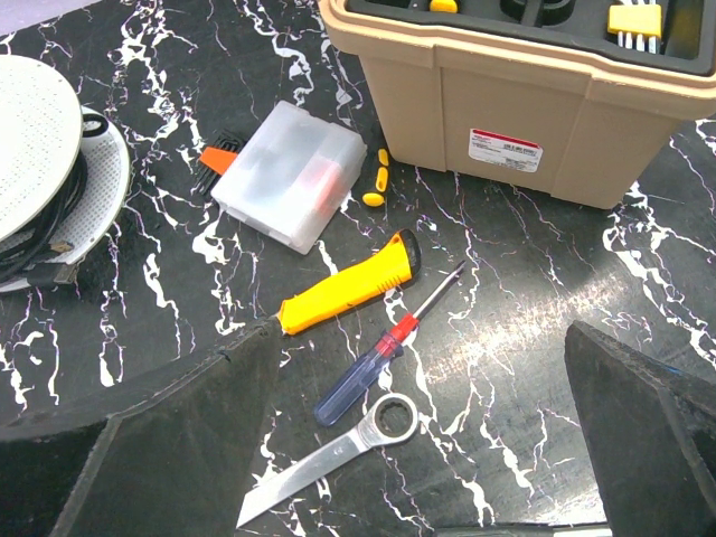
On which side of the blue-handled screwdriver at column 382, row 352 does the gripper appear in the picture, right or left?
right

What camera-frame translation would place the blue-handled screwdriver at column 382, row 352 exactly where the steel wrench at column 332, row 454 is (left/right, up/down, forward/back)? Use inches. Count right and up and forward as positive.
-1.3, -2.8, -0.6

